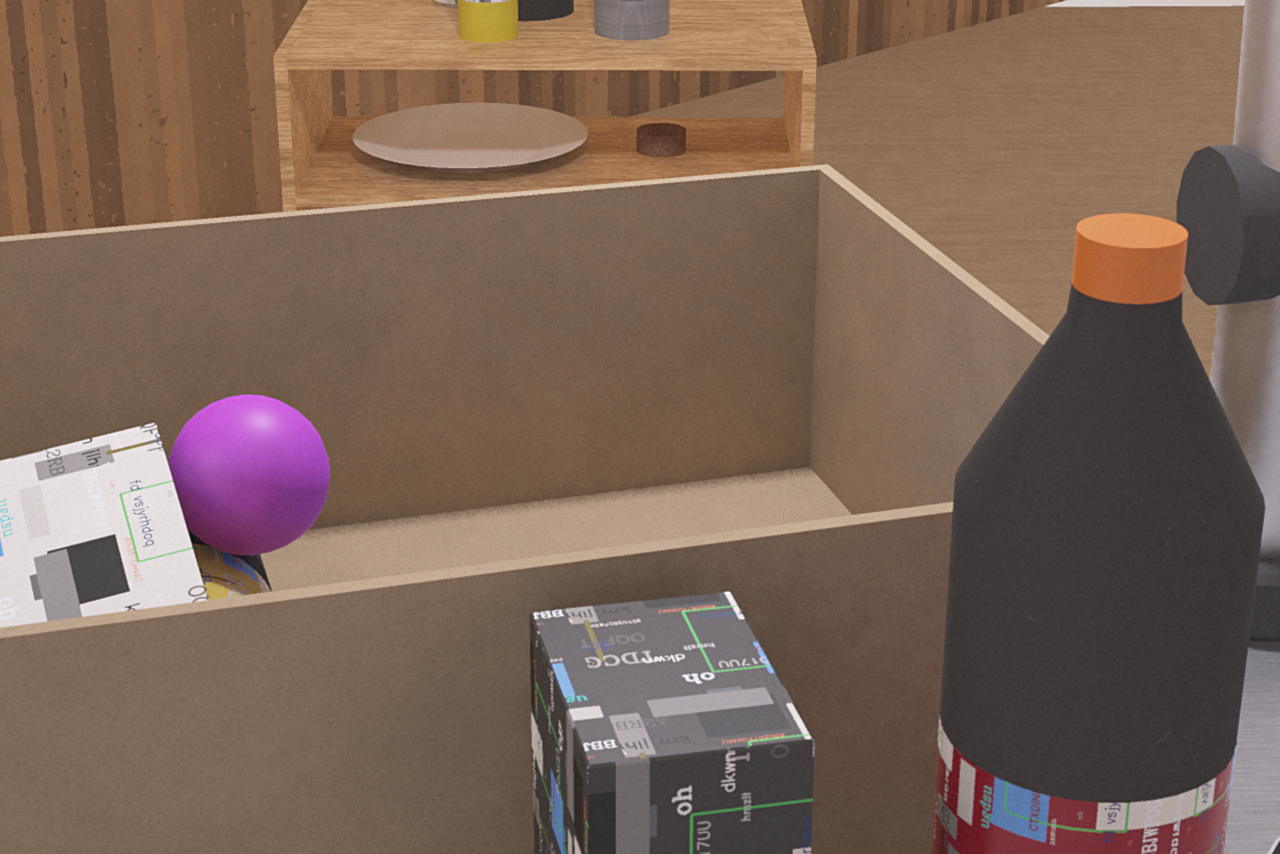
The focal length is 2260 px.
How far into the scene is the bottle at (1100, 581), counting from the camera?
Answer:
The distance from the camera to the bottle at (1100, 581) is 61 cm.
How far from the ball at (249, 474) is the bottle at (1100, 581)?
Answer:
Taking depth into account, the bottle at (1100, 581) and the ball at (249, 474) are 41 cm apart.
What is the distance between the camera and the surface at (441, 824)?
Answer:
The distance from the camera to the surface at (441, 824) is 77 cm.
Tell me the distance from the viewpoint to the surface at (808, 431).
Answer:
The range from the camera to the surface at (808, 431) is 121 cm.
distance the surface at (808, 431) and the surface at (73, 429)
Answer:
Measured point to point, the surface at (808, 431) and the surface at (73, 429) are 38 cm apart.
Is the ball at (249, 474) at less than 200 cm from the camera? Write 1 for yes and 0 for no.
Answer:
1
